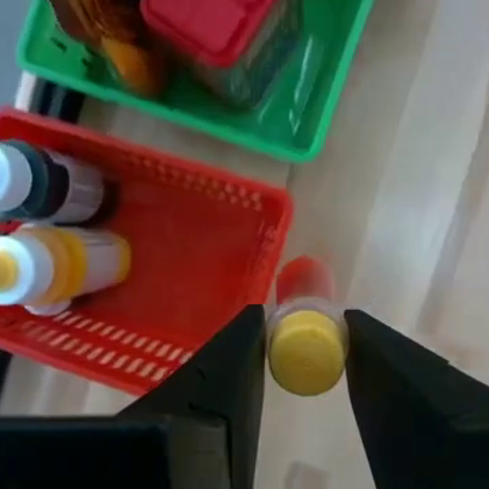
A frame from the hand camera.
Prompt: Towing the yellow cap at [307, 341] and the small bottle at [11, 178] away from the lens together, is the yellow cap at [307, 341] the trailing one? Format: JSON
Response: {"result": "yes"}

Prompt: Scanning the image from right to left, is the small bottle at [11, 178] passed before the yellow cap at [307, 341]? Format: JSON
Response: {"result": "no"}

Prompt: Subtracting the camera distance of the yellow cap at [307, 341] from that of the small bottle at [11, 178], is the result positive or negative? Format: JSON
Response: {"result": "positive"}

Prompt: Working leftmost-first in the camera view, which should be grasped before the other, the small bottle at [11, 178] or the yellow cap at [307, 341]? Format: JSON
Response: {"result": "the small bottle"}

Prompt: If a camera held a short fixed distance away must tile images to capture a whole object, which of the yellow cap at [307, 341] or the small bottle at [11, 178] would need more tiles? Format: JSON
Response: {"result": "the small bottle"}

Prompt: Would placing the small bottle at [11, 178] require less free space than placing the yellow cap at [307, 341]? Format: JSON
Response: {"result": "no"}

